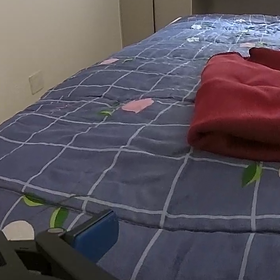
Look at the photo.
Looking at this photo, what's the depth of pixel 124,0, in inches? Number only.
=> 80.4
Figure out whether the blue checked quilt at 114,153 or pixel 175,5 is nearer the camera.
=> blue checked quilt at 114,153
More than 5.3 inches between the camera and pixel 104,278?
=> No
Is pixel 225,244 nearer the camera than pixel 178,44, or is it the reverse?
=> pixel 225,244
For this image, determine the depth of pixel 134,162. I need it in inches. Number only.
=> 11.1
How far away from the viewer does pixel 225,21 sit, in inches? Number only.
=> 44.9
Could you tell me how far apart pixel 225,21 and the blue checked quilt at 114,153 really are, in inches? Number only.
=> 41.6
